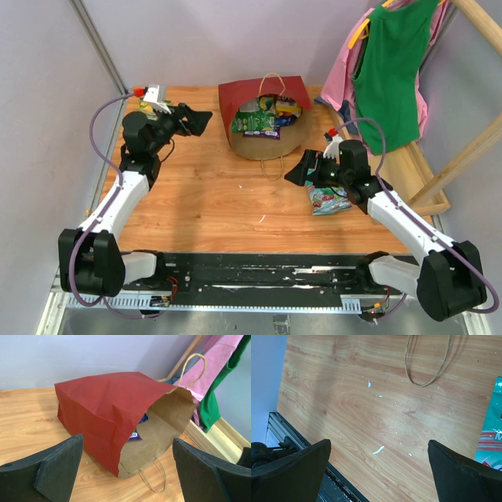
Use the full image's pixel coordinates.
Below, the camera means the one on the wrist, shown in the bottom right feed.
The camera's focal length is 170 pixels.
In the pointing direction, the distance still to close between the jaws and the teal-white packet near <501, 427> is 3.6 cm.
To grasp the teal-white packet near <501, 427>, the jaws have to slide right.
